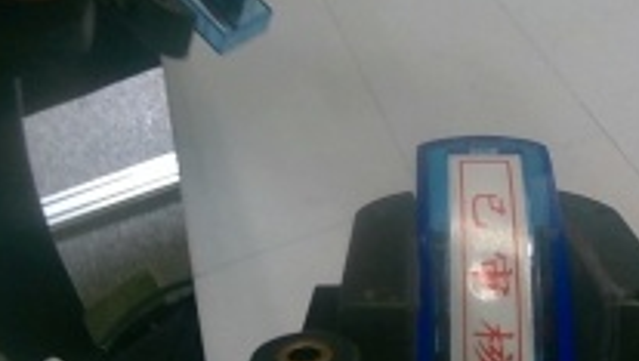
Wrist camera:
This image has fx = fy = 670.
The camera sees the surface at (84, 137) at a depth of 61.6 in.
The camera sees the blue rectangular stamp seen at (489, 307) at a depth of 3.2 in.
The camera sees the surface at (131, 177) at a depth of 56.1 in.
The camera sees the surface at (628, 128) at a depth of 11.8 in.
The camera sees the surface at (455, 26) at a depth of 15.1 in.
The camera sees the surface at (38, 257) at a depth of 18.1 in.
